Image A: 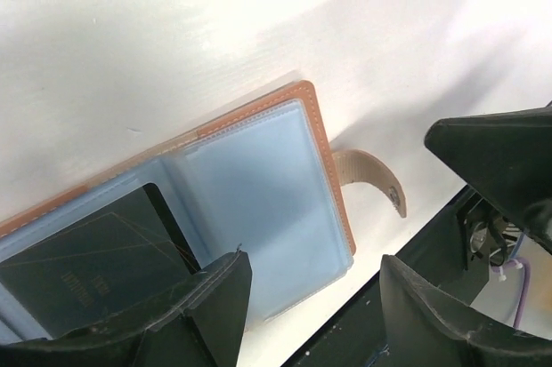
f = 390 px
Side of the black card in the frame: left.
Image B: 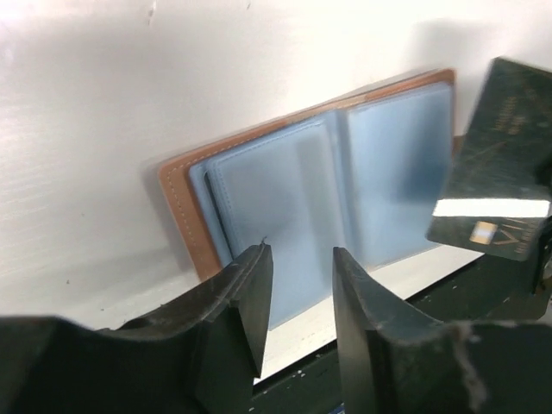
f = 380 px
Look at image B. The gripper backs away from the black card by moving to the left.
